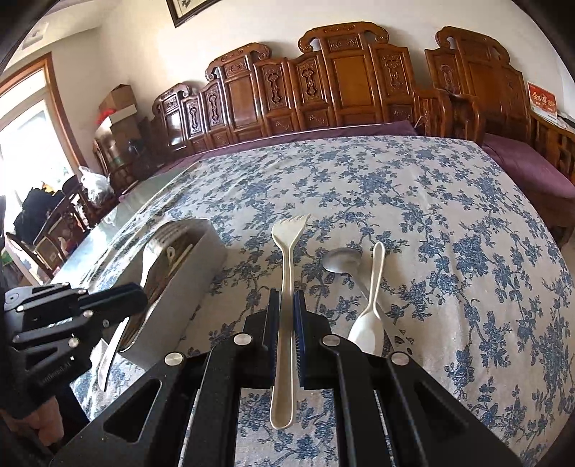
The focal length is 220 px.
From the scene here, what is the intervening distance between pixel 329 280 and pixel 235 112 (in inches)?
56.79

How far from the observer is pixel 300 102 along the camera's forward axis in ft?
3.614

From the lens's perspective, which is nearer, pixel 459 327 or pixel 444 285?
pixel 459 327

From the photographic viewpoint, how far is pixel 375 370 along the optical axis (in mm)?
68

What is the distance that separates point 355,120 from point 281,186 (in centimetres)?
92.2

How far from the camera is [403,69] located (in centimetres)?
77.5

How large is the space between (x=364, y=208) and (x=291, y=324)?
245 mm

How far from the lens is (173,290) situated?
0.211 m

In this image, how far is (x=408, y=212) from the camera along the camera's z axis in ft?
0.905

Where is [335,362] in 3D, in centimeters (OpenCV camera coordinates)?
(1.8, 4.3, 7.0)

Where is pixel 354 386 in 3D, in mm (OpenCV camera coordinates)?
(21, 44, 55)

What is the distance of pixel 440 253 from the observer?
0.210 m

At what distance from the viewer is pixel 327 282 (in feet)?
0.753

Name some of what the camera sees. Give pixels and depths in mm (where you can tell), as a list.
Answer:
- white plastic fork (287,251)
- table stand carved wooden benches (341,82): 956 mm
- tray (201,258): 254 mm
- metal spoon (341,260): 242 mm
- metal fork (109,352)
- cloth (419,278): 198 mm

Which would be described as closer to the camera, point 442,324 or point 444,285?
point 442,324

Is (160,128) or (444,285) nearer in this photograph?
(444,285)

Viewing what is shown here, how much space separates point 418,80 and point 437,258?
1203mm

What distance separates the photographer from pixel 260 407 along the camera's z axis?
146 mm
